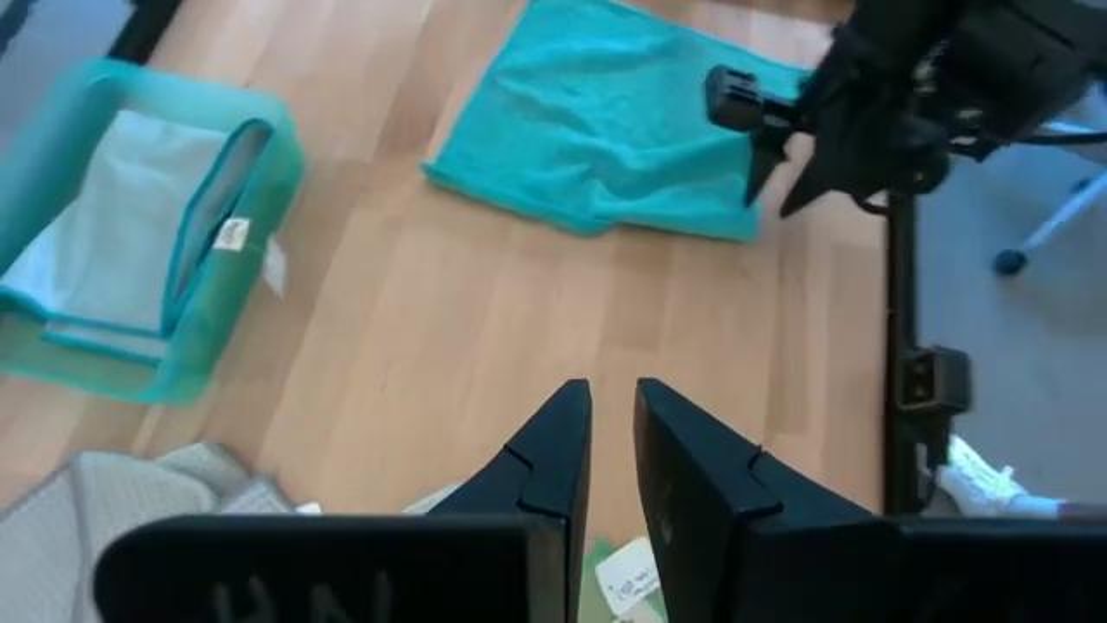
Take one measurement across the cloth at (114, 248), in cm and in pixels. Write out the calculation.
Actual size ~ 20.2 cm
Edges: (69, 343), (175, 123)
Size in the image = sqrt((175 - 69)**2 + (343 - 123)**2) = 244 px
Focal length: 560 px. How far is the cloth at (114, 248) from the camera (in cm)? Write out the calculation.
Depth = focal length * actual size / size in the image = 560 * 20.2 / 244 = 46.4 cm
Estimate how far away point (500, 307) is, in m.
0.466
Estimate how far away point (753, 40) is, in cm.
57.1
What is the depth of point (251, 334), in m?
0.450
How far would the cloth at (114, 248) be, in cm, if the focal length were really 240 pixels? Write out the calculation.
Depth = focal length * actual size / size in the image = 240 * 20.2 / 244 = 19.9 cm
